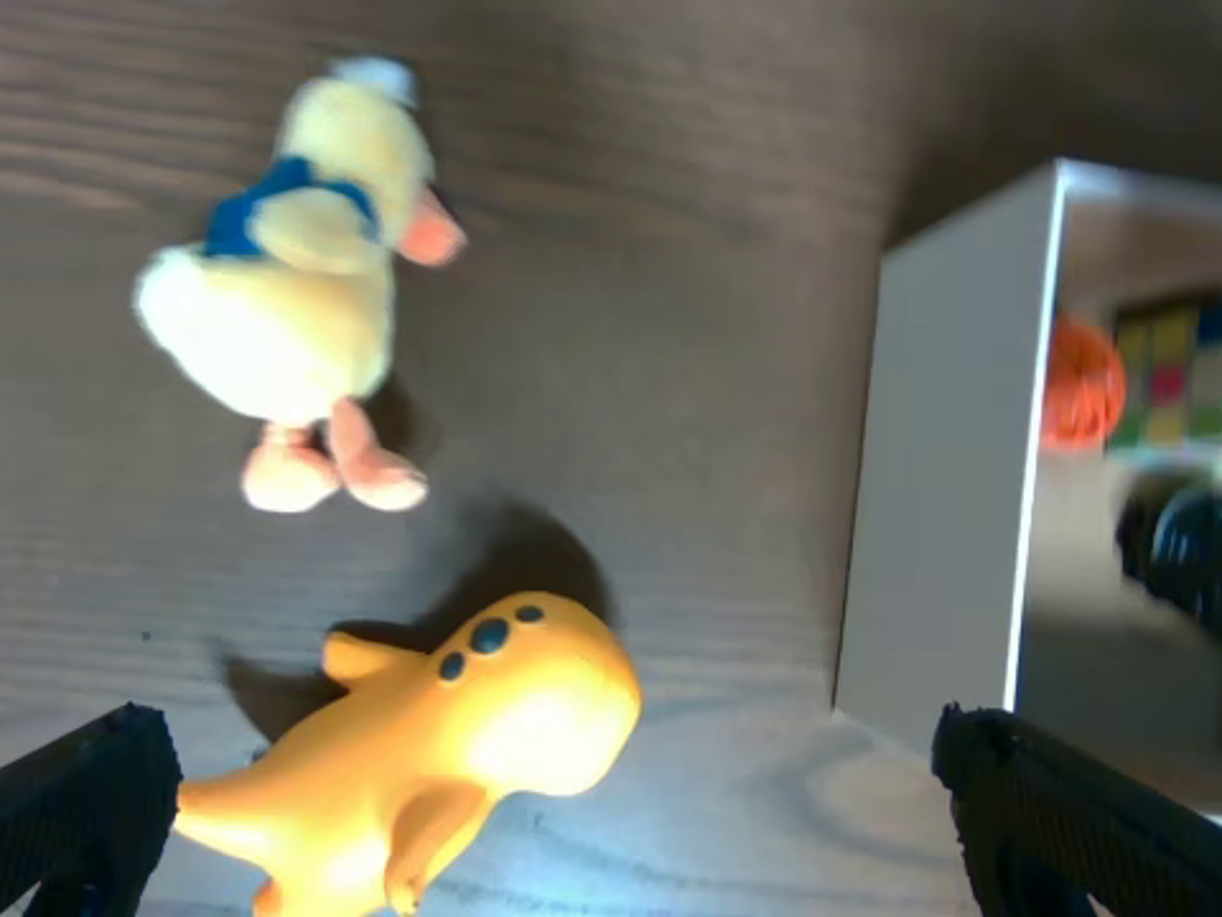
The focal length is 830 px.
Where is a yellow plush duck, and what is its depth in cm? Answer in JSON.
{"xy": [260, 301], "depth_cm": 24.6}
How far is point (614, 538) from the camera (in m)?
0.322
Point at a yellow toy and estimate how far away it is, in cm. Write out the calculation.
Location: (482, 722)
Opposite edges: (249, 861), (592, 617)
Span in the image = √((592 − 249)² + (861 − 617)²) = 421 px
Physical span ≈ 12.5 cm
Distance = focal length × physical span ÷ span in the image = 830 × 12.5 ÷ 421 = 24.6 cm
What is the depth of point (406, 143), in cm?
26.8
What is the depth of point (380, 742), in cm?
25.3
